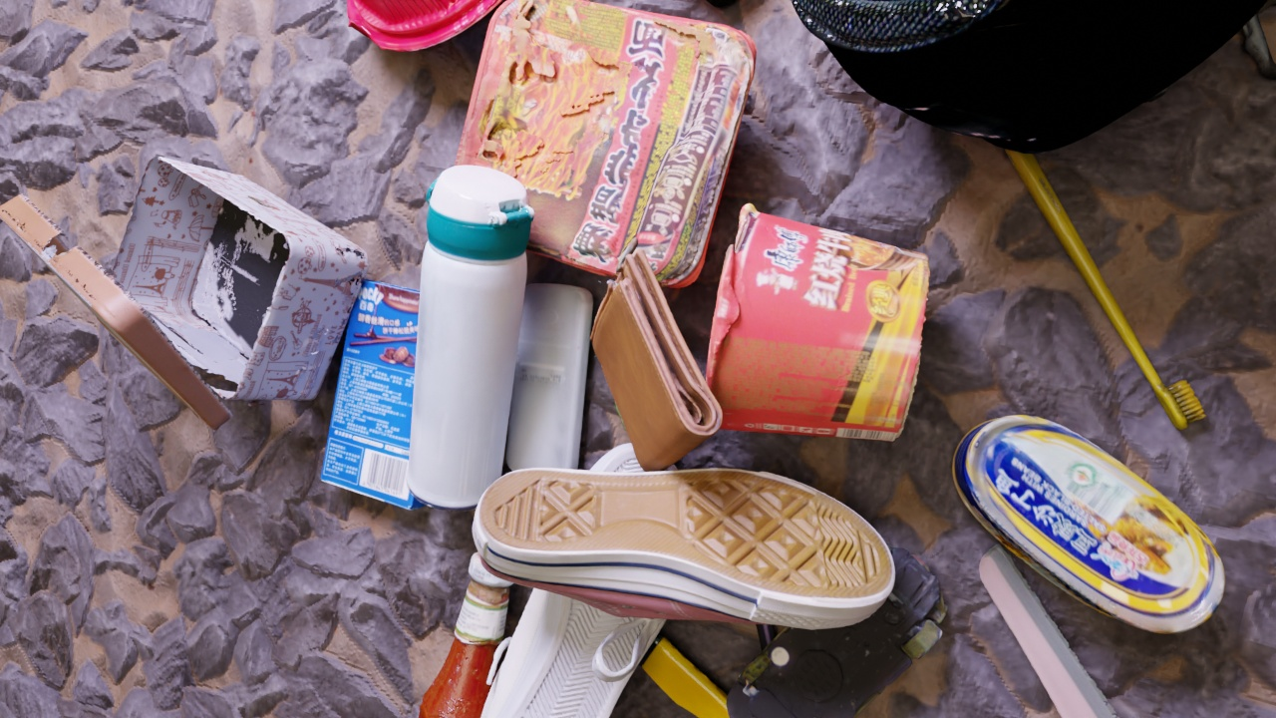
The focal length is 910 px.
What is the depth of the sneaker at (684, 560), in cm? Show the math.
Opposite edges: (473, 533), (894, 560)
Physical size parallel to the image plane ~ 24.9 cm
Size in pixels = sqrt((894 - 473)**2 + (560 - 533)**2) = 422 px
Distance from the camera = focal length * physical size / size in pixels = 910 * 24.9 / 422 = 53.7 cm
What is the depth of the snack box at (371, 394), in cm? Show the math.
Opposite edges: (369, 280), (371, 497)
Physical size parallel to the image plane ~ 16.2 cm
Size in pixels = sqrt((371 - 369)**2 + (497 - 280)**2) = 217 px
Distance from the camera = focal length * physical size / size in pixels = 910 * 16.2 / 217 = 67.9 cm
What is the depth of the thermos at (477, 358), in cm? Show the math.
Opposite edges: (484, 166), (451, 508)
Physical size parallel to the image plane ~ 22.3 cm
Size in pixels = sqrt((484 - 451)**2 + (508 - 166)**2) = 344 px
Distance from the camera = focal length * physical size / size in pixels = 910 * 22.3 / 344 = 59.0 cm
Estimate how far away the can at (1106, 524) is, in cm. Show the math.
Opposite edges: (965, 435), (1211, 615)
Physical size parallel to the image plane ~ 17.0 cm
Size in pixels = sqrt((1211 - 965)**2 + (615 - 435)**2) = 305 px
Distance from the camera = focal length * physical size / size in pixels = 910 * 17.0 / 305 = 50.7 cm
